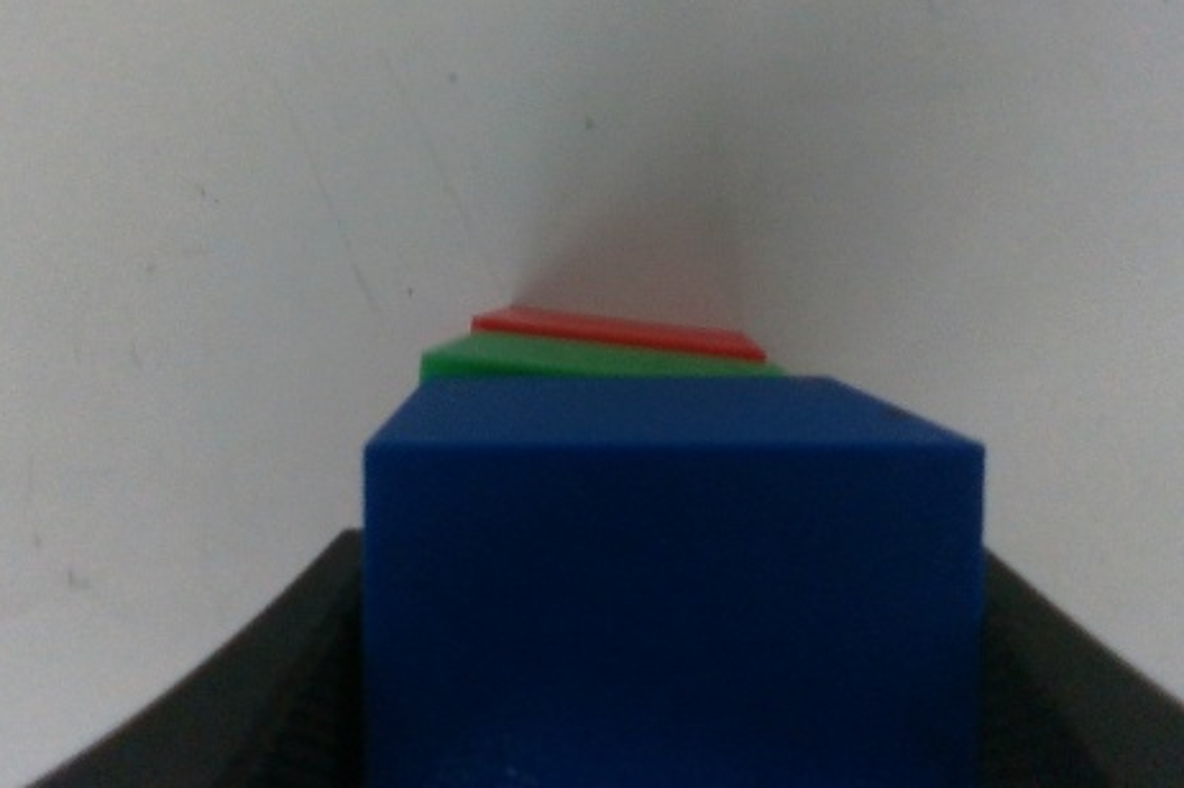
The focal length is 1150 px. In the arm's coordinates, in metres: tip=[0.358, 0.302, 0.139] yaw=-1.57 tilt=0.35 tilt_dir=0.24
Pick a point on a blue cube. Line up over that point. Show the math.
Blue cube: pixel (673, 584)
Going straight down, the gripper lands at: (648, 633)
Error right in the image: about 0.003 m
Error up in the image: about 0.009 m
Image right, in the arm's axes = (cos(yaw), sin(yaw)) = (cos(-1.57), sin(-1.57)) = (0.001, -1.000)
Image up, in the arm's axes = (-sin(yaw), cos(yaw)) = (1.000, 0.001)
Move = error right * image right + error up * image up = 0.003 * (0.001, -1.000) + 0.009 * (1.000, 0.001) = (0.009, -0.003) m
Goal = tip + move = (0.358, 0.302) + (0.009, -0.003) = (0.367, 0.299) m
Distance to move = sqrt(0.009^2 + (-0.003)^2) = 0.009 m
Lined up before the move (within 0.02 m)? 0.009 < 0.02, so yes
